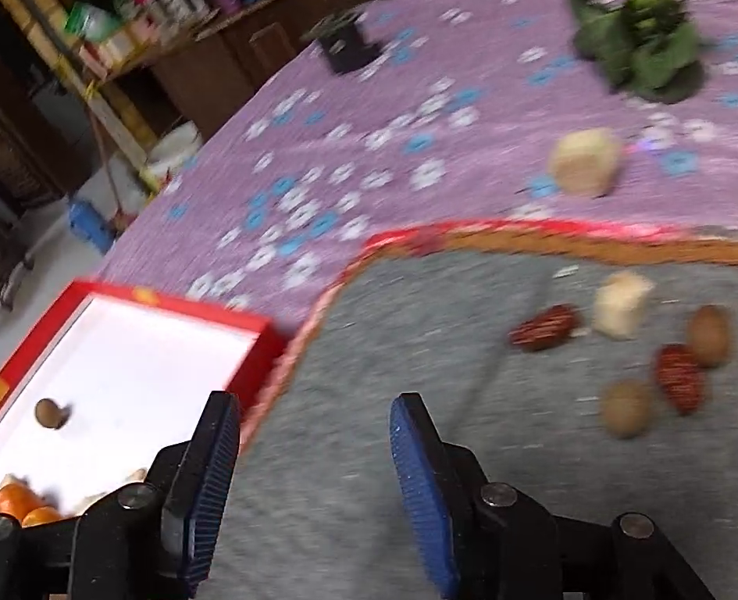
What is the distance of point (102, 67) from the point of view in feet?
5.541

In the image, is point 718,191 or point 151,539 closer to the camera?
point 151,539

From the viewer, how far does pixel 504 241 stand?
251 mm

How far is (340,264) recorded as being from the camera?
1.016ft

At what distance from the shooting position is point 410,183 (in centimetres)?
33.6

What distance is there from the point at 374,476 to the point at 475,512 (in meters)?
0.132

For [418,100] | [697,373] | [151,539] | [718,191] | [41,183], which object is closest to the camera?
[151,539]

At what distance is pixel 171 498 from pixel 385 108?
1.355 feet

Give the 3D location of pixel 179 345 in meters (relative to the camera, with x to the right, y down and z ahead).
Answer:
(-0.129, 0.032, 0.311)

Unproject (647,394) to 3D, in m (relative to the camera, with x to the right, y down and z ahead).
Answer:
(0.110, 0.037, 0.163)

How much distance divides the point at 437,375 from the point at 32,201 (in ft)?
14.972

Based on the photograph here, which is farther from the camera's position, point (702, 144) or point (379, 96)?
point (379, 96)

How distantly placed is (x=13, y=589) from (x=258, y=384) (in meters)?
0.202

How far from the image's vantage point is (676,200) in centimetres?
23.1

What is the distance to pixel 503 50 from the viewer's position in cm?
41.9

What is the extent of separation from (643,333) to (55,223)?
149.79 inches

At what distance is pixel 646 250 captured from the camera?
0.704 feet

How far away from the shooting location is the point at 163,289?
37.5 centimetres

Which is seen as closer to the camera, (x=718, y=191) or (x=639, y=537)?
(x=639, y=537)

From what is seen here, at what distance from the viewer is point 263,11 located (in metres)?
1.329

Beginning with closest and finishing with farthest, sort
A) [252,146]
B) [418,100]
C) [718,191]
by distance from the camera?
[718,191], [418,100], [252,146]

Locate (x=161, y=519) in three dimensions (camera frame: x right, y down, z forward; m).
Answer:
(-0.035, 0.039, 0.072)

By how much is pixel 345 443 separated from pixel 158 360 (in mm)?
163
